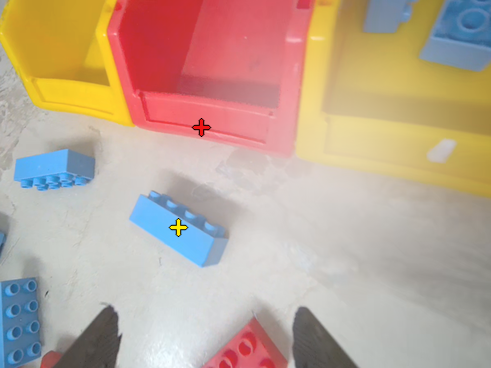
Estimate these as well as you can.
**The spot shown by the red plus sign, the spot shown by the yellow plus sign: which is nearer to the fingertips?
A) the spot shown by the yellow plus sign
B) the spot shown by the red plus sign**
A) the spot shown by the yellow plus sign

